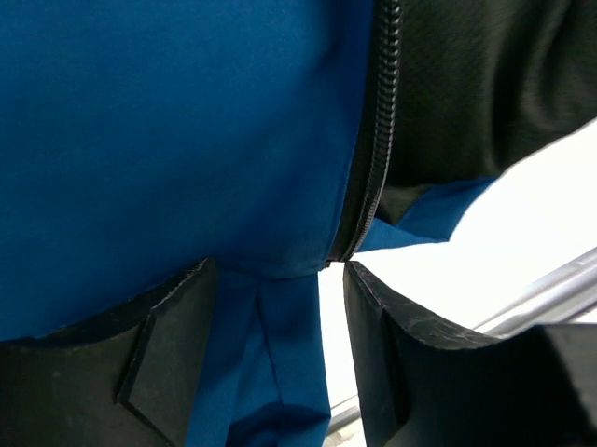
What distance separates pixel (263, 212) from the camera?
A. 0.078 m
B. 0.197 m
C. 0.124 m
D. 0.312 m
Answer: C. 0.124 m
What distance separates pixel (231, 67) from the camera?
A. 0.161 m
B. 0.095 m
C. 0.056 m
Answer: B. 0.095 m
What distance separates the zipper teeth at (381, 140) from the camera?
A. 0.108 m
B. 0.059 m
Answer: A. 0.108 m
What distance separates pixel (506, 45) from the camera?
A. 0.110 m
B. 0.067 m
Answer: A. 0.110 m
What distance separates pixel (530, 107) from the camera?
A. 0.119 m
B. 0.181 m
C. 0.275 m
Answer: A. 0.119 m
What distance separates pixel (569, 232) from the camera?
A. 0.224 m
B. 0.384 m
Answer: A. 0.224 m
